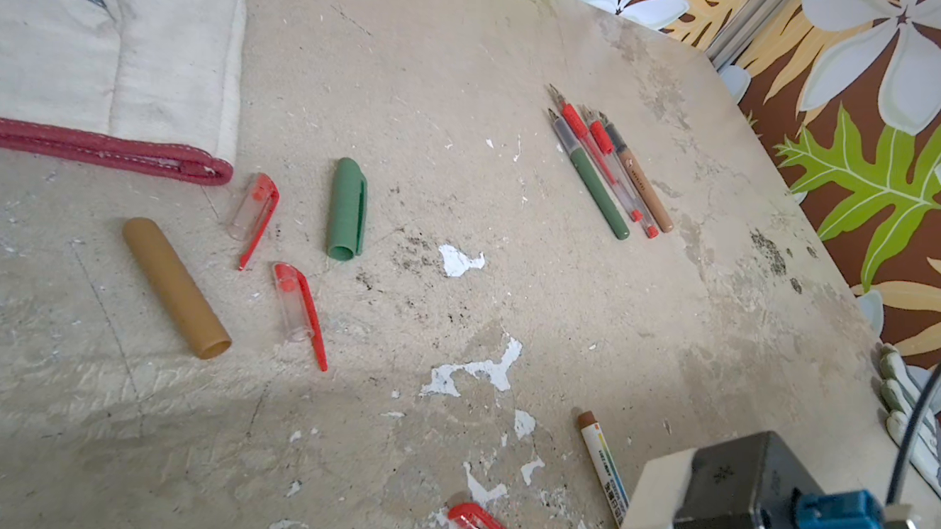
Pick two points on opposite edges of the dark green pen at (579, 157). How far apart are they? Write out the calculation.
Real span ≈ 12.4 cm
Edge pixels: (552, 110), (626, 238)
Apparent span = √((626 − 552)² + (238 − 110)²) = 148 px
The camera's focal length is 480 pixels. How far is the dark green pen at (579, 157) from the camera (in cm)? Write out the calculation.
Distance = focal length × real span ÷ apparent span = 480 × 12.4 ÷ 148 = 40.2 cm
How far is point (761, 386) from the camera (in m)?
0.397
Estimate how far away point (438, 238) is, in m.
0.283
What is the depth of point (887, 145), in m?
0.618
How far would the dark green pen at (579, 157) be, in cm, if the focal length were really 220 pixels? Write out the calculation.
Distance = focal length × real span ÷ apparent span = 220 × 12.4 ÷ 148 = 18.4 cm
